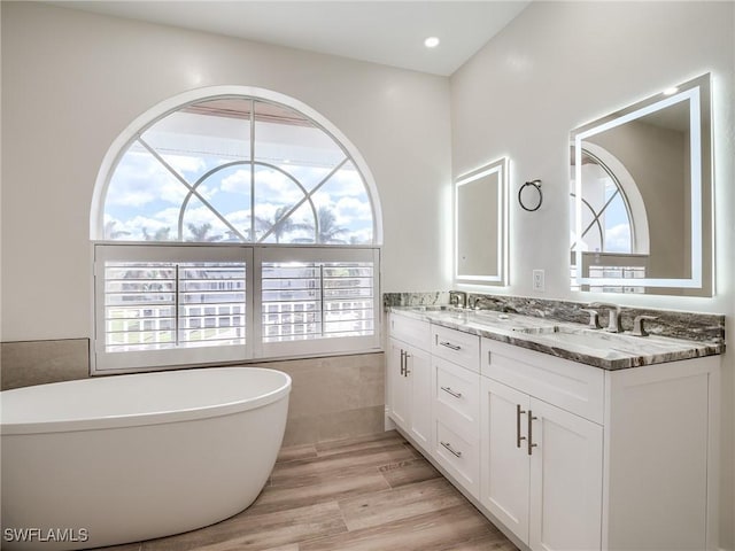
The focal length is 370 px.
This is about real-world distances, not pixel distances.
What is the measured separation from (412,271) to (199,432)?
1.83 m

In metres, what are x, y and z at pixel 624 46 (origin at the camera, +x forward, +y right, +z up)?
(1.70, 1.18, 1.05)

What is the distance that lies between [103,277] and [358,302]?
1.66 metres

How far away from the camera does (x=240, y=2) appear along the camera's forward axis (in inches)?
86.2

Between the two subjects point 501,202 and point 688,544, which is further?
point 501,202

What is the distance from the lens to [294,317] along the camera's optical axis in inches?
104

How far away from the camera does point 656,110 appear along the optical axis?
61.9 inches

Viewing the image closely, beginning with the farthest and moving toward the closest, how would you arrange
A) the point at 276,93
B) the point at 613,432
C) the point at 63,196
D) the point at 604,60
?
the point at 276,93 → the point at 63,196 → the point at 604,60 → the point at 613,432

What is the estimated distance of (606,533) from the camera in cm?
117

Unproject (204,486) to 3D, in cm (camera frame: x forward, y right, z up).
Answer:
(175, -77, -100)

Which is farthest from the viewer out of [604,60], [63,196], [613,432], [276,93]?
[276,93]

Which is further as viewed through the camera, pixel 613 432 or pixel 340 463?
pixel 340 463

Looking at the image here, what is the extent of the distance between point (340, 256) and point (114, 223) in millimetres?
1512

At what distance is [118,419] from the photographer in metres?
1.61

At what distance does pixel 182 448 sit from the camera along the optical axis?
5.56 feet

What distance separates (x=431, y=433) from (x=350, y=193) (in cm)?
181

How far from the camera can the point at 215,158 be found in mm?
2613

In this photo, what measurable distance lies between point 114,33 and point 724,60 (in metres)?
3.11

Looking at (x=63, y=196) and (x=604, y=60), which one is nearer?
(x=604, y=60)

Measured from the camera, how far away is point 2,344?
2.12 m

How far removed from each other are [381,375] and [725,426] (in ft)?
6.33

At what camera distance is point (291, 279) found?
263 centimetres

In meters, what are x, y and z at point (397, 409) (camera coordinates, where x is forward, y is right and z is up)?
(2.68, 0.22, -0.97)
